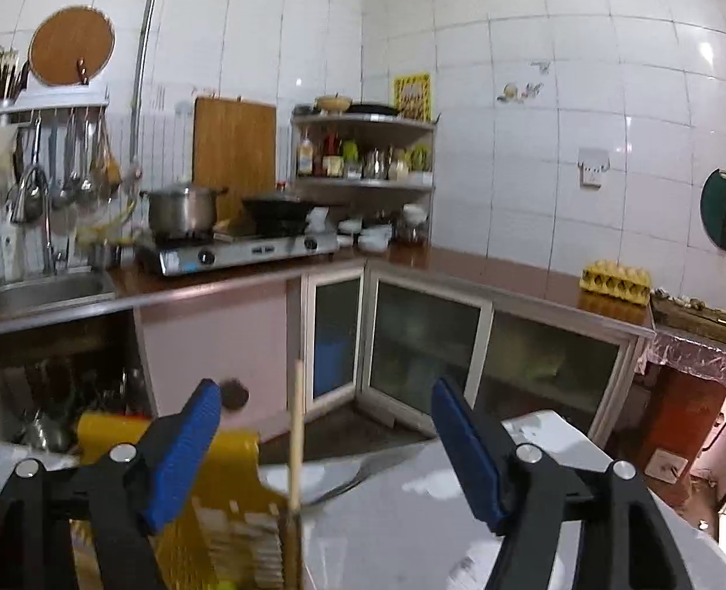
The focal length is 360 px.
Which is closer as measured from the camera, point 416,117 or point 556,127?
point 556,127

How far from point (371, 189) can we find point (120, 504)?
2001 millimetres

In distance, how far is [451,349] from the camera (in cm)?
130.2

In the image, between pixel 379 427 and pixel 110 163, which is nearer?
pixel 110 163

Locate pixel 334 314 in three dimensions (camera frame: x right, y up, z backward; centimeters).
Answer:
(-11.0, -7.7, -141.6)

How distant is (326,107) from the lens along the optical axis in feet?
5.176

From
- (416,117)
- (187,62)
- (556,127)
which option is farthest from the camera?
(416,117)

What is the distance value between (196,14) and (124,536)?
6.019ft

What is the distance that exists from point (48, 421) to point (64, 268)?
55.8 cm

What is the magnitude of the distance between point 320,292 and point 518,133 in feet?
3.857

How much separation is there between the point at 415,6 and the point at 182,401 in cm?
229.6

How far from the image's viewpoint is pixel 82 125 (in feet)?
3.014

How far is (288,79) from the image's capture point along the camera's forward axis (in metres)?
1.602

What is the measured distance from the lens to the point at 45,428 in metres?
0.768

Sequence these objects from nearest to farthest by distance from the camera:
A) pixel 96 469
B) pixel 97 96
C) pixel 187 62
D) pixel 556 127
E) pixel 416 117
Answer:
pixel 96 469 → pixel 97 96 → pixel 187 62 → pixel 556 127 → pixel 416 117

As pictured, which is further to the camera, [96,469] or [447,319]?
[447,319]

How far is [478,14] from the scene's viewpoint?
1.393 meters

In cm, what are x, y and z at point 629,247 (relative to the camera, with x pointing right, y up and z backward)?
(115.5, 19.0, -122.8)

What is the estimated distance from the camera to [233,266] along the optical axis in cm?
112.2

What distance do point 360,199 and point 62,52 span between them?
5.607ft

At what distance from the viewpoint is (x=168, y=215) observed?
1.021 m

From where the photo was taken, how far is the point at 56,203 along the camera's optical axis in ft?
2.901

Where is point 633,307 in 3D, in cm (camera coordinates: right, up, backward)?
(94.0, -5.0, -98.8)
